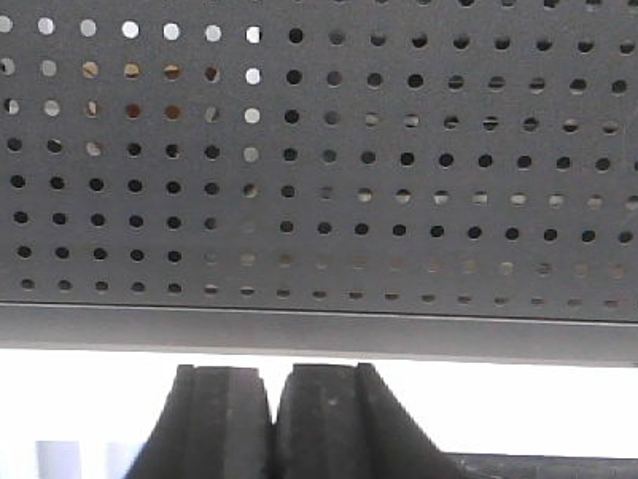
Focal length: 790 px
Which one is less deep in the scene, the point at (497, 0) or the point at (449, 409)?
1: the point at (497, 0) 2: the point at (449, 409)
1
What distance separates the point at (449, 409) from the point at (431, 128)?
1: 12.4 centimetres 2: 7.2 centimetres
1
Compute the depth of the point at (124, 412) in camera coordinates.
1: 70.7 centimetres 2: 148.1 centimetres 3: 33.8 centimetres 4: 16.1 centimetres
3
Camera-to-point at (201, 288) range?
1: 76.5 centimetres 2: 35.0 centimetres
2
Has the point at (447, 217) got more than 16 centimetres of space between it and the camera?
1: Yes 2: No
1
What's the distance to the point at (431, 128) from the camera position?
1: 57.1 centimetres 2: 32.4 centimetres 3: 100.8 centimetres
2
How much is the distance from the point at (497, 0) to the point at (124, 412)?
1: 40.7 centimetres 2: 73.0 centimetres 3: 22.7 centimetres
3
